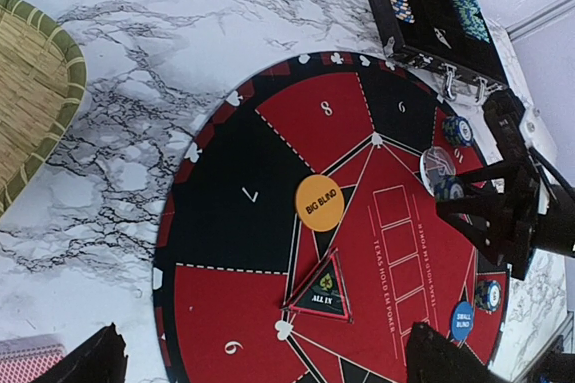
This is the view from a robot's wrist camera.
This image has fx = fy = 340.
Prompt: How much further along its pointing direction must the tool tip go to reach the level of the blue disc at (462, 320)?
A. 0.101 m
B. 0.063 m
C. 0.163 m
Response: C. 0.163 m

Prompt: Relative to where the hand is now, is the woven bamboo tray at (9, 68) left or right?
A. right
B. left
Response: B. left

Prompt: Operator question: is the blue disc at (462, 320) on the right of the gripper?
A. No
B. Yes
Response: B. Yes

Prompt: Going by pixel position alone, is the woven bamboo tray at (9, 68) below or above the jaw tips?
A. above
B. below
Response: A. above

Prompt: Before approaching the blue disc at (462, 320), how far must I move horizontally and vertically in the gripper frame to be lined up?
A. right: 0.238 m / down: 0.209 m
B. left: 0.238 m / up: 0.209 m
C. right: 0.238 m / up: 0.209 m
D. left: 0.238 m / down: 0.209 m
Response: A. right: 0.238 m / down: 0.209 m

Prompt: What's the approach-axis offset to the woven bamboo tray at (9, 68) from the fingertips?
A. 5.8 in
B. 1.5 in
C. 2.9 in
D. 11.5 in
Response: A. 5.8 in

